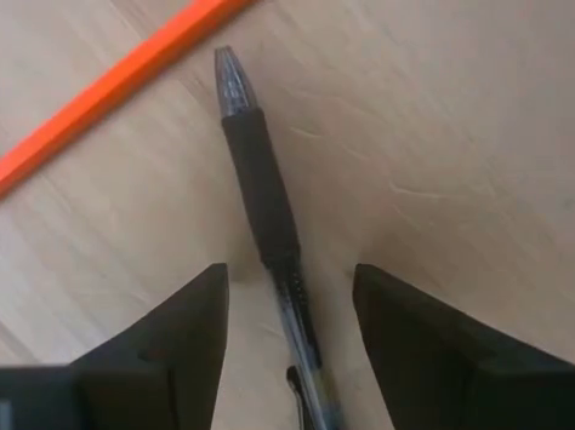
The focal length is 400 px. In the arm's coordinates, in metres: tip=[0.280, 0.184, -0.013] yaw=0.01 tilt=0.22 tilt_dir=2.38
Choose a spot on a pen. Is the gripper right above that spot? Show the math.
Pen: at (262, 200)
Going straight down, the gripper lands at: (304, 283)
Error right in the picture ~ -0.011 m
Error up in the picture ~ 0.024 m
Picture right, in the arm's axes = (cos(yaw), sin(yaw)) = (cos(0.01), sin(0.01)) = (1.000, 0.010)
Picture up, in the arm's axes = (-sin(yaw), cos(yaw)) = (-0.010, 1.000)
Move = error right * picture right + error up * picture up = -0.011 * (1.000, 0.010) + 0.024 * (-0.010, 1.000) = (-0.011, 0.024) m
Goal = tip + move = (0.280, 0.184) + (-0.011, 0.024) = (0.269, 0.208) m
Length of the move = sqrt((-0.011)**2 + 0.024**2) = 0.026 m
Lined up (within 0.02 m)? 0.026 >= 0.02, so no
